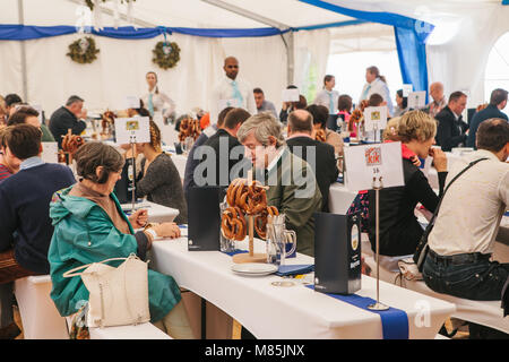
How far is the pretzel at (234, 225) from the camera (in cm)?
256.1
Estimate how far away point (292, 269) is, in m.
2.438
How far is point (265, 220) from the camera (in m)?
2.576
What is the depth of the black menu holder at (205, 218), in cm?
281.8
